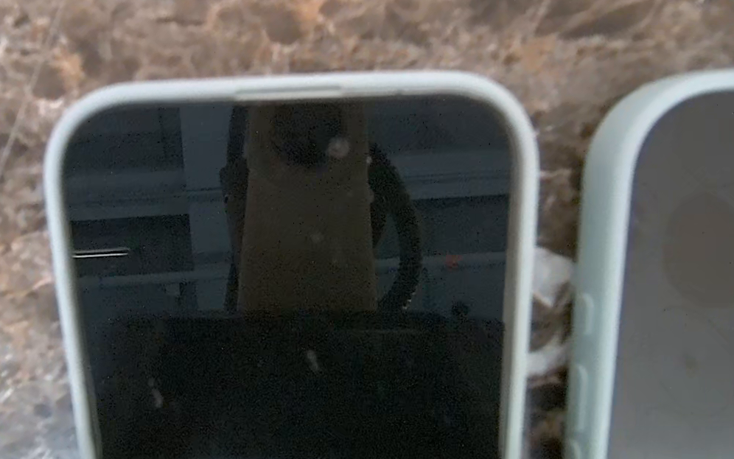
estimated 3D distance, pixel (569, 73) to pixel (427, 176)	3 centimeters
direct distance pixel (149, 397)–pixel (195, 85)	5 centimeters
range to pixel (569, 73)	9 centimeters
